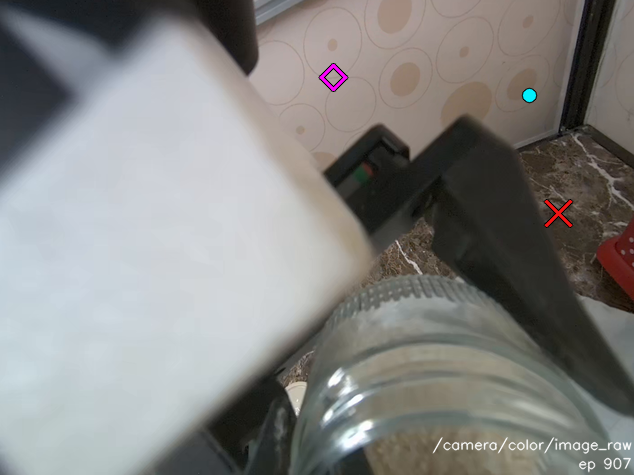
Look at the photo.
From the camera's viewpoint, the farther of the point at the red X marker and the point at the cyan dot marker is the point at the cyan dot marker.
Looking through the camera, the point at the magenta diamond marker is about 0.574 m away.
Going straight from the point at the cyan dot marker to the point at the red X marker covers 0.263 m.
